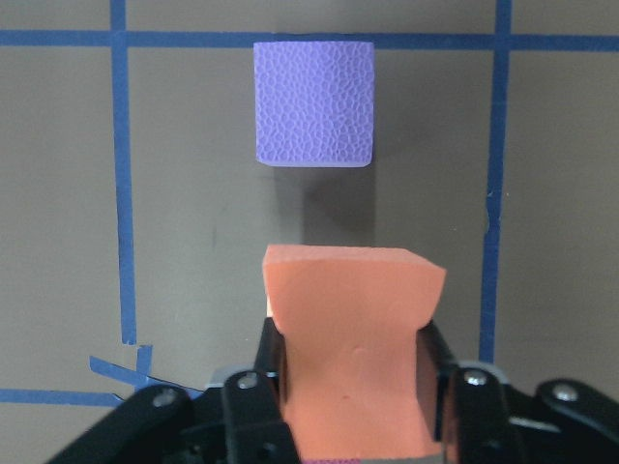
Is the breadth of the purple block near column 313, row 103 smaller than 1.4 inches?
No.
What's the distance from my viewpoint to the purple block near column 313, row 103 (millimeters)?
220 millimeters.
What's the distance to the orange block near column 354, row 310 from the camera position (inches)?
5.6 inches.
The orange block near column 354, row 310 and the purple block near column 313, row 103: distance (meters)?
0.119 meters.
